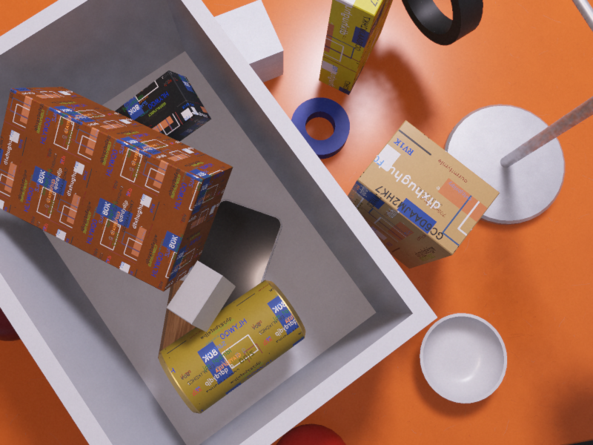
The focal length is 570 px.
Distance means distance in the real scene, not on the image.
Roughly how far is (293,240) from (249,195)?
0.222ft

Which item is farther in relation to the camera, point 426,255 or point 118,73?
point 118,73

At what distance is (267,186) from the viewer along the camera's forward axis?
613 mm

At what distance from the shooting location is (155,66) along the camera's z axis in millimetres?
622

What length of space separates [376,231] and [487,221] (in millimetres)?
133

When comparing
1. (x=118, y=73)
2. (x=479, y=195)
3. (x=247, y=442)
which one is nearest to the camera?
(x=247, y=442)

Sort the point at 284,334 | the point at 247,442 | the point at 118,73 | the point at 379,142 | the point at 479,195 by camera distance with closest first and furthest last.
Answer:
the point at 247,442
the point at 479,195
the point at 284,334
the point at 118,73
the point at 379,142

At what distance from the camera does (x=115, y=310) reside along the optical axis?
23.19 inches

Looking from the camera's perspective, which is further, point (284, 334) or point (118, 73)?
point (118, 73)

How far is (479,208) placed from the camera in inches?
18.12

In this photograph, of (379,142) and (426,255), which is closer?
(426,255)

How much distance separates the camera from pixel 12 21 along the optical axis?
636 mm

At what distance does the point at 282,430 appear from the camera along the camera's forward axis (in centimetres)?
41.6

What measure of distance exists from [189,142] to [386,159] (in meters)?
0.25

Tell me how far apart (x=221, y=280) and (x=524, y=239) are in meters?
0.34

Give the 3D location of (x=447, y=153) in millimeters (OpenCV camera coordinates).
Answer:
(123, -56, 466)

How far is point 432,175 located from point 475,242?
0.595ft

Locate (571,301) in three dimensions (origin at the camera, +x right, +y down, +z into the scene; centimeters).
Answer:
(29.2, 8.4, 60.7)

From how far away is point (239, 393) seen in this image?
58.0 cm

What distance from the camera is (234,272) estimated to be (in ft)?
1.94

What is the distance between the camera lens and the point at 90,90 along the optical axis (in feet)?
1.91

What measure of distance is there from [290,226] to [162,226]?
199 mm

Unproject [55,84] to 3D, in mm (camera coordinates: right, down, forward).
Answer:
(-226, -129, 534)
